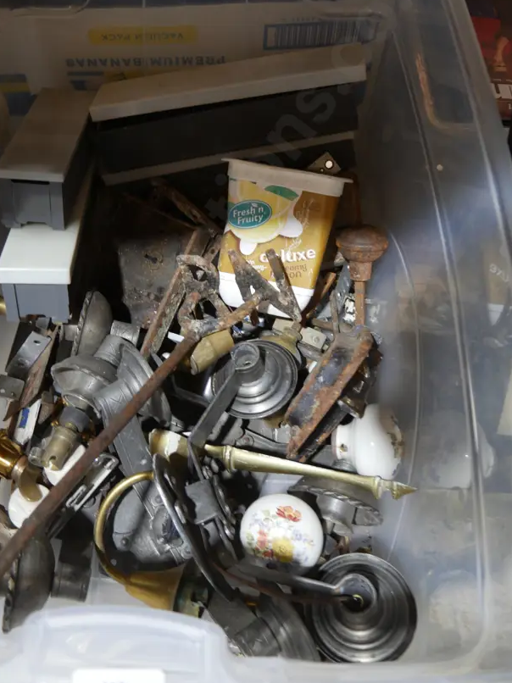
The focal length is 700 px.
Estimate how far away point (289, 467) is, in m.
0.47
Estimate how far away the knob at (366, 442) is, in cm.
50.5
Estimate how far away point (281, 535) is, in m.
0.46
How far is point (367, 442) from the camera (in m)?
0.48
